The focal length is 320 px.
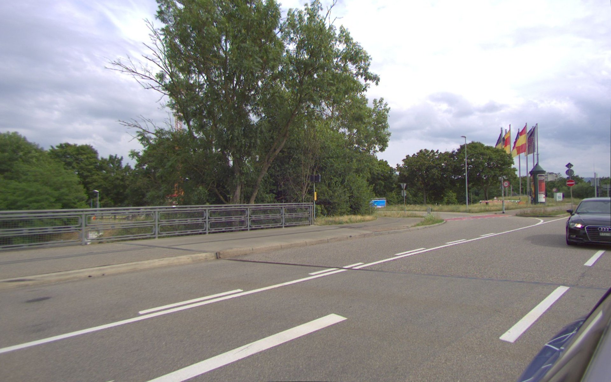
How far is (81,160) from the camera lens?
205 feet

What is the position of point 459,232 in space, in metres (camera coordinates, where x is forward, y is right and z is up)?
(12.97, 6.48, -1.79)

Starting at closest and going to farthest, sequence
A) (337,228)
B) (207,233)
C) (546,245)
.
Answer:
1. (546,245)
2. (207,233)
3. (337,228)

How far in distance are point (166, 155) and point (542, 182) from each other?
146 feet

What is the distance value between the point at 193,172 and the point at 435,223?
43.7 feet

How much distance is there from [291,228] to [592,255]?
9469mm

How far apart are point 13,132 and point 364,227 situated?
56.5 meters

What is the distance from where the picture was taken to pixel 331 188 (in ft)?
65.4

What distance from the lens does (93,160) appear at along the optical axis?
63.6m

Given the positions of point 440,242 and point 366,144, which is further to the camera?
point 366,144

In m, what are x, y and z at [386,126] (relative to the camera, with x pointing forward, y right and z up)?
(26.47, 7.14, 4.89)

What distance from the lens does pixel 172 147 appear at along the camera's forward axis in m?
13.1

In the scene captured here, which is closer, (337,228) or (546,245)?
(546,245)

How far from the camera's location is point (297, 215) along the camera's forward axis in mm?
14447

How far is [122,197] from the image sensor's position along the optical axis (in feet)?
192

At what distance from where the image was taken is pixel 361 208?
68.0ft

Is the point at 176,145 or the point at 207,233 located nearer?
the point at 207,233

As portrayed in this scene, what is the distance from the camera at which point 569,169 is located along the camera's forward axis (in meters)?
28.9

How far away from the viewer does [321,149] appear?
20.8 meters

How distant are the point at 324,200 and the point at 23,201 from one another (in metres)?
37.4

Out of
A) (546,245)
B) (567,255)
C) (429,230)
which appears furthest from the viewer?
(429,230)

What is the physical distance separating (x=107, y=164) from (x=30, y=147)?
519 inches

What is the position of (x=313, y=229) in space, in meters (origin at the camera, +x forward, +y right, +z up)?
(13.14, 0.52, -1.68)
